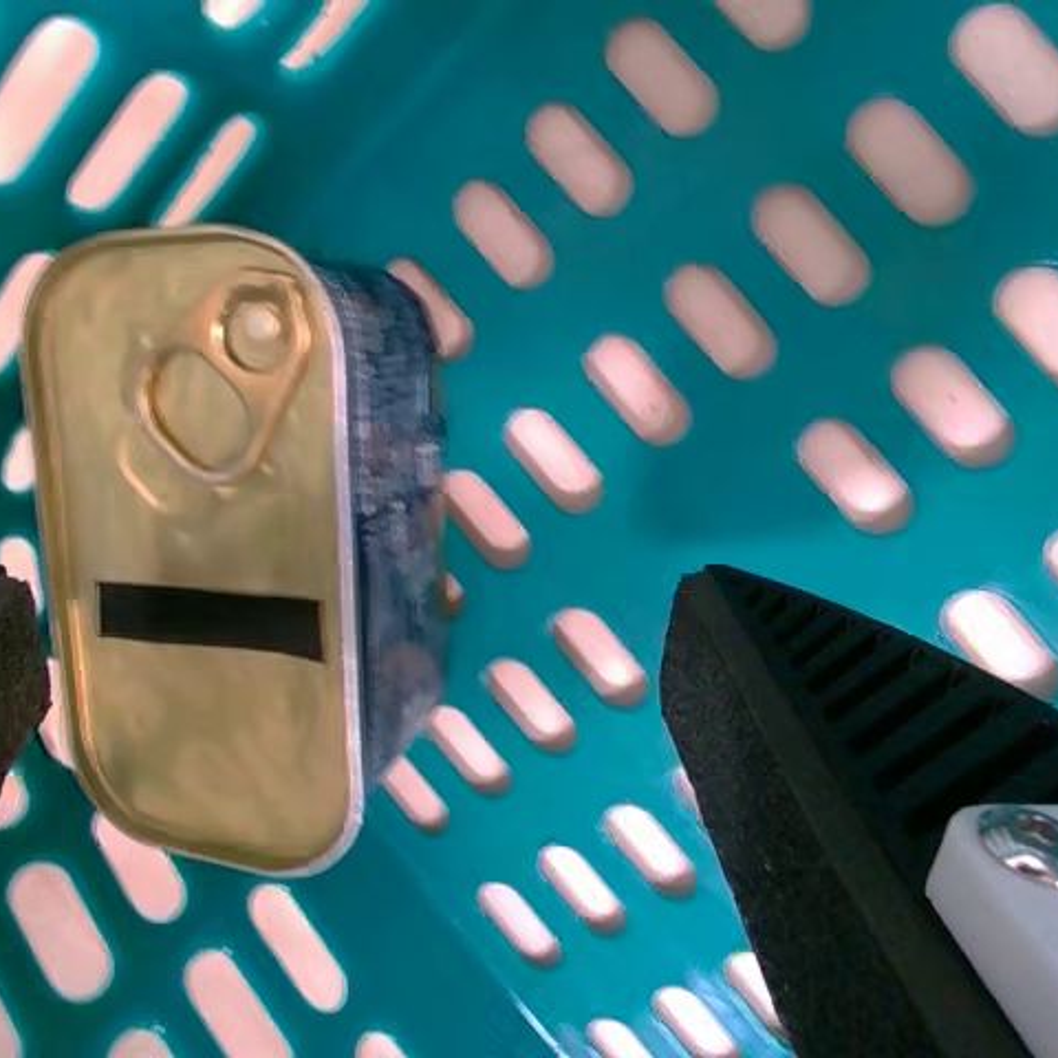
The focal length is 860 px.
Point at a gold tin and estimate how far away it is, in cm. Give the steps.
Position in the image: (206, 737)
Edge pixels: (176, 229), (210, 860)
Apparent span = sqrt((210 - 176)^2 + (860 - 229)^2) = 632 px
Real span ≈ 10.1 cm
Depth = focal length * real span / apparent span = 860 * 10.1 / 632 = 13.7 cm
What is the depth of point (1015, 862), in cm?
6.1
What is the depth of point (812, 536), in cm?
15.1
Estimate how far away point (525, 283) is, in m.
0.159
